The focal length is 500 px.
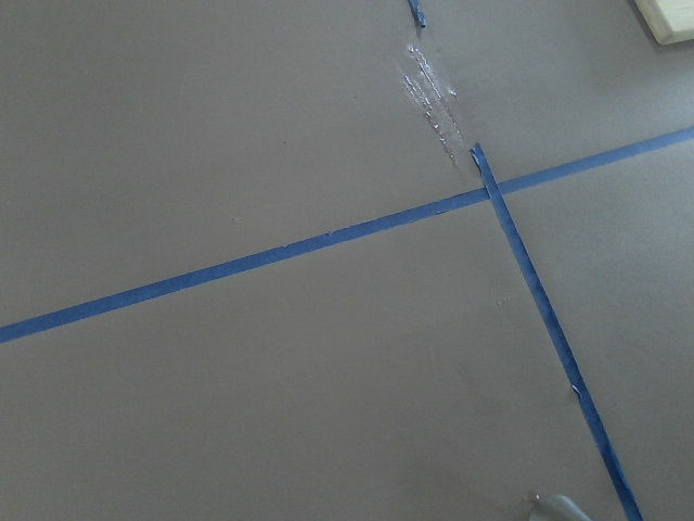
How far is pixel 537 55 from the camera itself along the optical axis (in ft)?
1.416

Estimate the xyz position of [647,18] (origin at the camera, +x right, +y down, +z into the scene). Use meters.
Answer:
(0.273, -0.222, 0.455)

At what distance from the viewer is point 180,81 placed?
379 mm

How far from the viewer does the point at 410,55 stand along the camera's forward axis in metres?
0.413

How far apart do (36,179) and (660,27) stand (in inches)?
20.72

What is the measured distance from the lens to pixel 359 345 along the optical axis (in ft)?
1.136

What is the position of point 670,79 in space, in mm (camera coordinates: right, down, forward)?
(287, -163, 445)

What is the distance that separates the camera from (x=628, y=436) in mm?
356

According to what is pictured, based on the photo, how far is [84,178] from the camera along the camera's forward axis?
0.350m

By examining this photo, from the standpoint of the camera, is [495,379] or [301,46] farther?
[301,46]

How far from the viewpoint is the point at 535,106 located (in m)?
0.417

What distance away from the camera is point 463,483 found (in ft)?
1.090

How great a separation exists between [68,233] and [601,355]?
1.261 feet

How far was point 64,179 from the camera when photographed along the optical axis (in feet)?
1.141

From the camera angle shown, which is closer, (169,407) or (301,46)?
(169,407)

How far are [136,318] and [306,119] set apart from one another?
0.189 metres

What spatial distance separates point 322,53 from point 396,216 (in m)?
0.146

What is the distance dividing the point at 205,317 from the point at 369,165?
0.163 meters

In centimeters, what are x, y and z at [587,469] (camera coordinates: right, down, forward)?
(16.5, 14.2, 34.6)

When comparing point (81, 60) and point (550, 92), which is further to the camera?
point (550, 92)

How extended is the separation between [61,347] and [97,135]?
150 millimetres

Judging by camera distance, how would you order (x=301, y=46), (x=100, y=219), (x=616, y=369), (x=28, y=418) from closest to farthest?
(x=28, y=418), (x=100, y=219), (x=616, y=369), (x=301, y=46)

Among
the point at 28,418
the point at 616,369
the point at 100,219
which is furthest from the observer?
the point at 616,369
